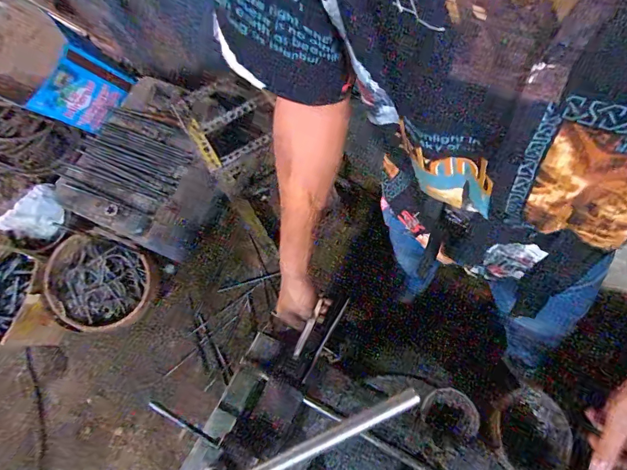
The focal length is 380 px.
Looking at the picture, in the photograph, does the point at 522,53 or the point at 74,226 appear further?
the point at 74,226

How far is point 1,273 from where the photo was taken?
51.14 inches

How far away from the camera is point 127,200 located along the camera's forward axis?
3.849ft

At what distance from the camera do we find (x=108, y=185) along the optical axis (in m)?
1.181

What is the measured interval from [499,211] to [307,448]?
0.957ft

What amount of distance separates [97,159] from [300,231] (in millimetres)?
955

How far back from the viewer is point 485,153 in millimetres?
277

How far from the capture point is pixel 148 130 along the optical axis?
48.01 inches

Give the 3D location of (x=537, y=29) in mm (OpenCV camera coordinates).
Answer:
(110, -101, 177)

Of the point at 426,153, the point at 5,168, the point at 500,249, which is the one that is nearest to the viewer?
the point at 426,153

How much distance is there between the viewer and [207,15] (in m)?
1.158

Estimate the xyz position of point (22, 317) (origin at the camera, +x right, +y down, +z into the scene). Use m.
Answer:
(-0.899, 0.257, 1.285)

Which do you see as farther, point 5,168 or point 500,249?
point 5,168

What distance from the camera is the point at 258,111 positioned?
1009 mm

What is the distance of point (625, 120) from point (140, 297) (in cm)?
138.5

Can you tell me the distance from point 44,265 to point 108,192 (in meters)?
0.369

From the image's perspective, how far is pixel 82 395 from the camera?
138.4cm

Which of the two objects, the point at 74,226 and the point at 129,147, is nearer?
the point at 129,147

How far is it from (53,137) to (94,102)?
37.0cm

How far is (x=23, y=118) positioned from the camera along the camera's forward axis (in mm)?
1656

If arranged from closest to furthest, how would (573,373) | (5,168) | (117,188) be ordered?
(573,373)
(117,188)
(5,168)

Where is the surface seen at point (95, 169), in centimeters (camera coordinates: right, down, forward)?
(-63.5, -19.5, 118.9)

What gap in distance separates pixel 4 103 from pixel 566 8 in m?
1.979
